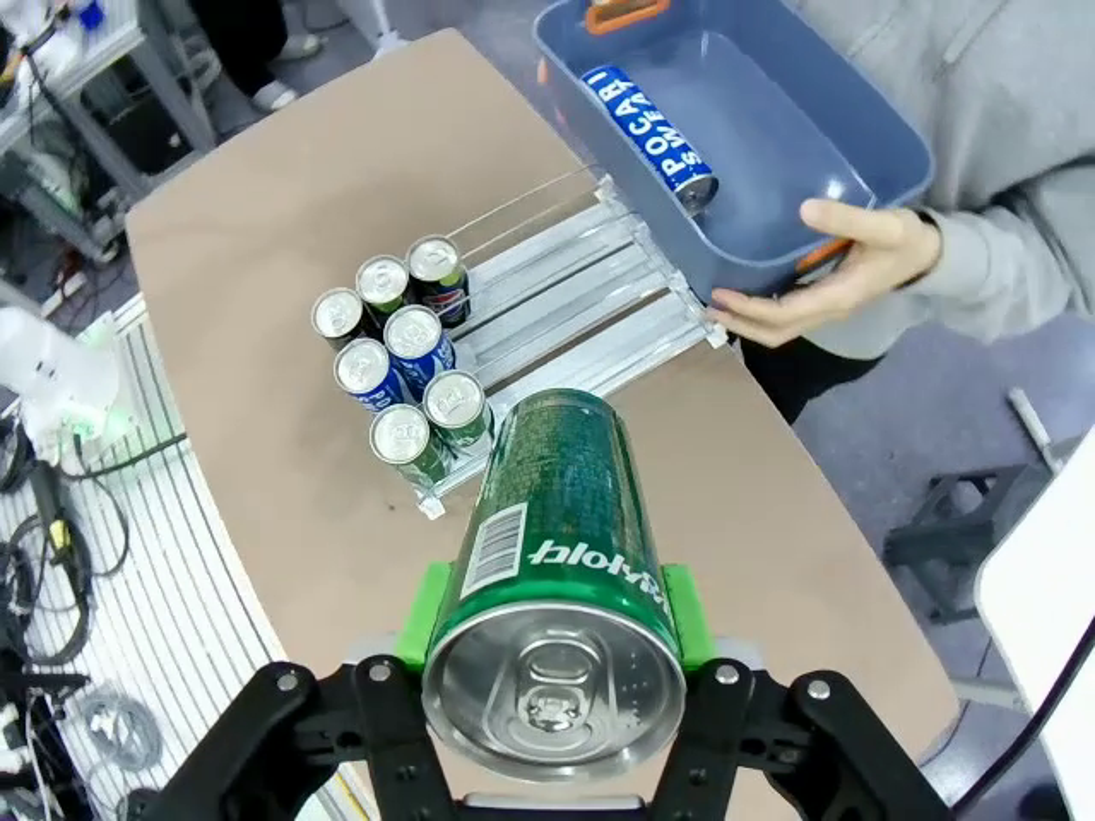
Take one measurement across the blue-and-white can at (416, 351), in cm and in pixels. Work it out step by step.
True size ≈ 5.2 cm
Endpoints: (396, 362), (447, 335)
Size in pixels = √((447 - 396)² + (362 - 335)²) = 58 px
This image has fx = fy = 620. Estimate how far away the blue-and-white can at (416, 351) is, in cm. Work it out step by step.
Depth = focal length × true size / size in pixels = 620 × 5.2 / 58 = 55.6 cm
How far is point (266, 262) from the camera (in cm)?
72.2
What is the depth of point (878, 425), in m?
1.572
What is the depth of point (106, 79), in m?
1.519
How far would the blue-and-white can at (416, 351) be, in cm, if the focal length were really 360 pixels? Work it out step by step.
Depth = focal length × true size / size in pixels = 360 × 5.2 / 58 = 32.3 cm
